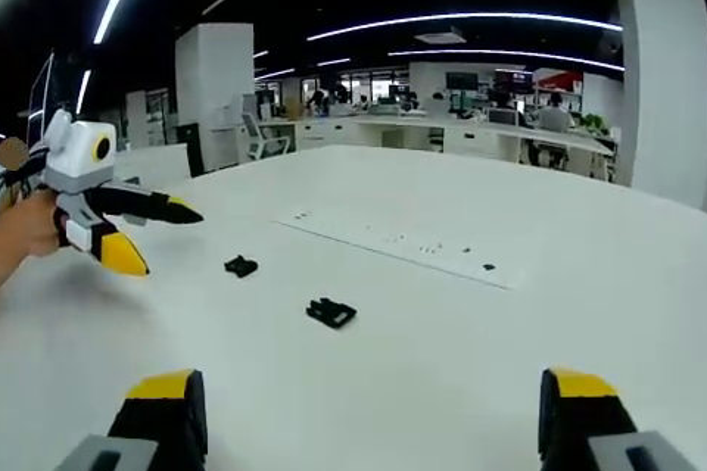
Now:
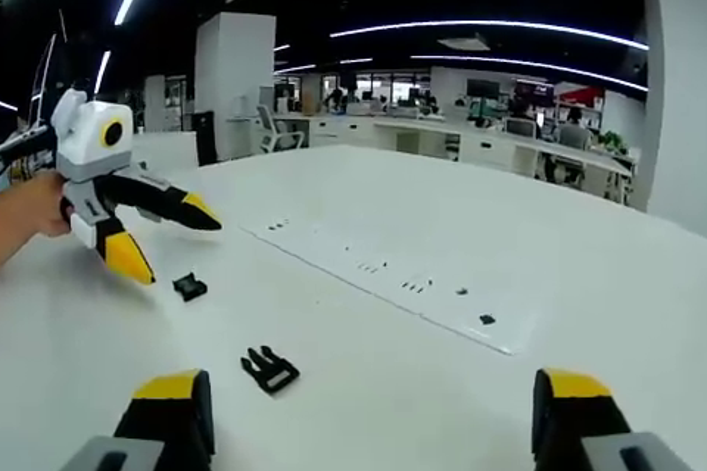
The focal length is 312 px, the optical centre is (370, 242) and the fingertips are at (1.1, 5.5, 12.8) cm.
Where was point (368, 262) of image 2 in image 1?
[387, 236]
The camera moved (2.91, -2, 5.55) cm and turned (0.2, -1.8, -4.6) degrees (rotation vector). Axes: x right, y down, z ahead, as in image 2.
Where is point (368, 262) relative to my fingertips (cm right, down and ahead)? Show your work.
In image 1: (387, 236)
Lens distortion: small
Without the rotation = (387, 236) rotated by (-0.2, 1.8, 4.6) degrees = (397, 239)
Disparity in x = 397 − 368 = 29 px
Pixels from centre = 397 − 370 = 27 px
Depth = (focal length × move right − pixels from centre × move ahead) ÷ disparity = (312 × 2.91 − 27 × 5.55) ÷ 29 = (907.92 − 149.85) ÷ 29 = 758.07 ÷ 29 = 26.1 cm
Right of the camera = (x − centre x) × depth ÷ focal length = (368 − 370) × 26.1 ÷ 312 = -0.2 cm
Down from the camera = (y − centre y) × depth ÷ focal length = (262 − 242) × 26.1 ÷ 312 = 1.7 cm
From the fingertips = (right, down, depth) − fingertips = (-0.2, 1.7, 26.1) − (1.1, 5.5, 12.8) = (-1.3, -3.8, 13.3) cm
If I closed now, would that point be between the fingertips? no
